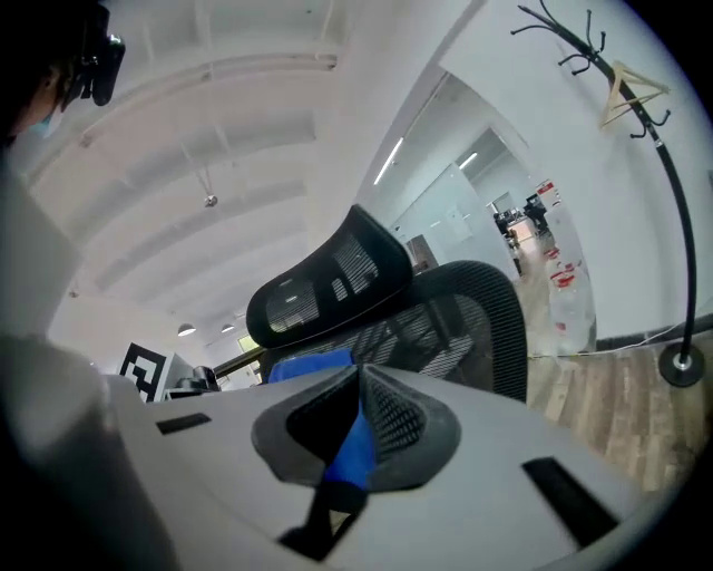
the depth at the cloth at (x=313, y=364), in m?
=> 0.157 m.
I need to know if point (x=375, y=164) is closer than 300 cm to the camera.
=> Yep.
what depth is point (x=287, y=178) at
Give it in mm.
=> 2824 mm.
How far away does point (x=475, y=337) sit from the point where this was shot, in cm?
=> 18.3 cm.
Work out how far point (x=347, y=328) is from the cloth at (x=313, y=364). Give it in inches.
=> 4.4 in.
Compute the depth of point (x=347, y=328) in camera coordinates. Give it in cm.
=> 26.5 cm.
